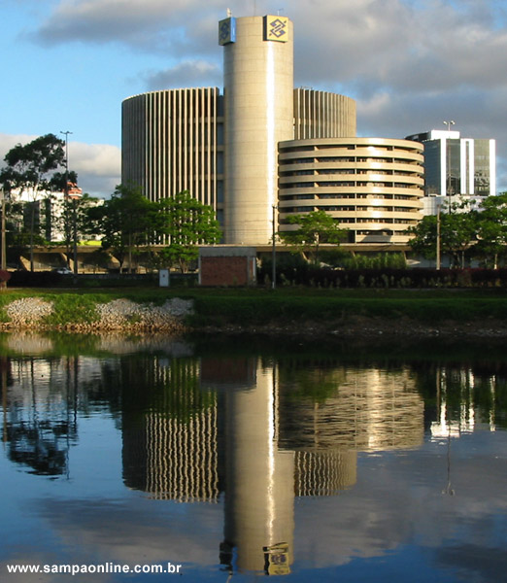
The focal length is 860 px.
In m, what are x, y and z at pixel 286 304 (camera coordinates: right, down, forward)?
(2.02, 0.81, 53.62)

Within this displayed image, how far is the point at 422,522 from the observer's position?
509 inches

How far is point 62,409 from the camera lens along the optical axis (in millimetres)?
23281

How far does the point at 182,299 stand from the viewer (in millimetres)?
55656

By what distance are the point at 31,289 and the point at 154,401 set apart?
1952 inches

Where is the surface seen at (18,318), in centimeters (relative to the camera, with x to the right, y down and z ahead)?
(-1531, 174, 5638)

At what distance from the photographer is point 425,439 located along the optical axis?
19.1m

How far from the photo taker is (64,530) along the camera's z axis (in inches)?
493

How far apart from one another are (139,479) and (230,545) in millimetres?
3829

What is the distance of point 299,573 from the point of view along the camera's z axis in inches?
436

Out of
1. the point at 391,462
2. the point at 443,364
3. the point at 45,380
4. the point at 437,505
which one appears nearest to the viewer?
the point at 437,505

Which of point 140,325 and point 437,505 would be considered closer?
point 437,505

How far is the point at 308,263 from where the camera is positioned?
75.1 metres

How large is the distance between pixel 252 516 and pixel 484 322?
131ft

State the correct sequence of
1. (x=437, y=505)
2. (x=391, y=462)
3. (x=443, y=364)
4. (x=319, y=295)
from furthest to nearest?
1. (x=319, y=295)
2. (x=443, y=364)
3. (x=391, y=462)
4. (x=437, y=505)

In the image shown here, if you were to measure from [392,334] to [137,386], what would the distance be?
25.2 metres

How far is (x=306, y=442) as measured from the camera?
18.6m

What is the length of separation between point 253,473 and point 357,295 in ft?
151

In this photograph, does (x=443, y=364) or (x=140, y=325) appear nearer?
(x=443, y=364)

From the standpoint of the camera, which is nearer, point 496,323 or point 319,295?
point 496,323

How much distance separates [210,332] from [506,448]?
34.7 m

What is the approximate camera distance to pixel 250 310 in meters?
53.7

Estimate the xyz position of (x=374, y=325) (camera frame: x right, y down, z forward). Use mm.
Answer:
(7183, 2048, 51312)
